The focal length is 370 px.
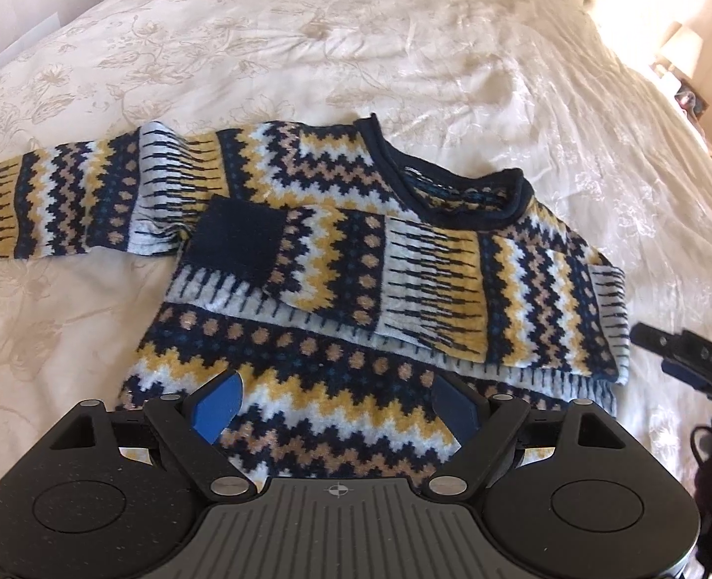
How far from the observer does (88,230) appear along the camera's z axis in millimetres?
229

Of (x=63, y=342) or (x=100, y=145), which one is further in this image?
(x=100, y=145)

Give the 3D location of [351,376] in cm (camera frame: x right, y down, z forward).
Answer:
(-0.3, 5.8, 24.3)

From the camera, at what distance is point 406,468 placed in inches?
8.56

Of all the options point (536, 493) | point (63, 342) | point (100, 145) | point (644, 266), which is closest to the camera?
point (536, 493)

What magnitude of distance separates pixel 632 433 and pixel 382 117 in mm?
425

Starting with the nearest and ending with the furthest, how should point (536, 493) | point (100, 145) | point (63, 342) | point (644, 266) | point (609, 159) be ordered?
point (536, 493)
point (63, 342)
point (100, 145)
point (644, 266)
point (609, 159)

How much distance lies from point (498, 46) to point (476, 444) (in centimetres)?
79.7

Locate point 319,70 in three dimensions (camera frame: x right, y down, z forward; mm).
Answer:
(-42, -269, 394)

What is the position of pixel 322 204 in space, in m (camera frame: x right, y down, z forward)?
(-0.029, -0.073, 0.309)

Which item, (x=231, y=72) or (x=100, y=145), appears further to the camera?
(x=231, y=72)

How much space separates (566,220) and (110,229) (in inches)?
18.05

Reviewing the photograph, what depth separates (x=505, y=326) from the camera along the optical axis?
0.282m

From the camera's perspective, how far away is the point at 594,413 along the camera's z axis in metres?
0.081

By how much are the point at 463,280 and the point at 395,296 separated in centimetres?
6.4

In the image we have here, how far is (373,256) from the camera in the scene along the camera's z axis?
0.284 m

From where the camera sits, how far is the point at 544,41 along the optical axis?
0.718 metres

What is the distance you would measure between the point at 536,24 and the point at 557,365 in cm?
105.6

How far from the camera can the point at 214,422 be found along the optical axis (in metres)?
0.107

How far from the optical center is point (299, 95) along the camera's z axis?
0.363 m

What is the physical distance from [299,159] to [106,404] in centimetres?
25.9

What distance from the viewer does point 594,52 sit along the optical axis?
2.686ft
